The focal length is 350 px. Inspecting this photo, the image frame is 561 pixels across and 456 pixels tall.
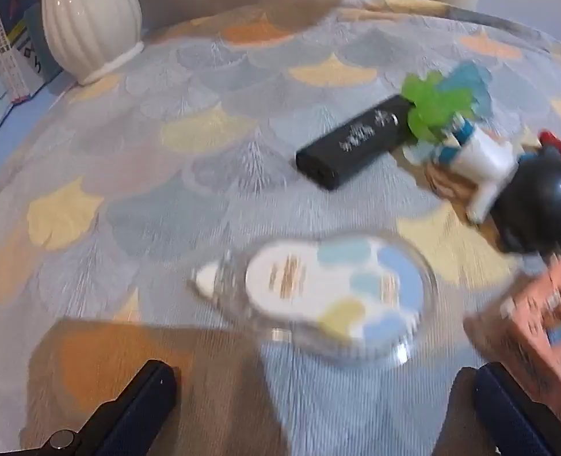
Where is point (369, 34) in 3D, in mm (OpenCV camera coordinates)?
(63, -150, 236)

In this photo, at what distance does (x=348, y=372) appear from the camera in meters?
0.10

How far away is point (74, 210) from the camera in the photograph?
16.0cm

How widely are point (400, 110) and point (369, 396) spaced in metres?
0.14

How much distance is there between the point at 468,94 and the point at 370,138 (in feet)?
0.21

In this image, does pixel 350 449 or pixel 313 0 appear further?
pixel 313 0

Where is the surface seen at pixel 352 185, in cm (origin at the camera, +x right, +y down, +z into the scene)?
(3.1, -1.9, 15.4)

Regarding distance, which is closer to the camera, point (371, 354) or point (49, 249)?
point (371, 354)

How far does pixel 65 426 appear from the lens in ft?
0.32

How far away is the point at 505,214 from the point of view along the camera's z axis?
12.2 centimetres

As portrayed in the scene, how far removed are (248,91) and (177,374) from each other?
170mm

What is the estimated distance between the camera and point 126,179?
16.9cm

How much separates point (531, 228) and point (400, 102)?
0.10 metres

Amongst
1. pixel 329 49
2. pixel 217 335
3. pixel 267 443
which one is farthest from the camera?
pixel 329 49

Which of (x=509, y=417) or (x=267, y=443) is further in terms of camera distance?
(x=267, y=443)

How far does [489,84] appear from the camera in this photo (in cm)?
19.3

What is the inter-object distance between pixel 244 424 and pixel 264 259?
0.05 meters

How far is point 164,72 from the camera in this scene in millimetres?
244

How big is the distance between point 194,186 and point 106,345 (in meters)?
0.08

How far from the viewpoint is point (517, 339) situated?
0.09m

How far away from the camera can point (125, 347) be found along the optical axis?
0.379 feet

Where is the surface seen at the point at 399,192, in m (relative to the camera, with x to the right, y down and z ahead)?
(0.052, -0.017, 0.150)

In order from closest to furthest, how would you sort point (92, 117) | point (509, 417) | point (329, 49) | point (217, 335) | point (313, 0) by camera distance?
point (509, 417)
point (217, 335)
point (92, 117)
point (329, 49)
point (313, 0)
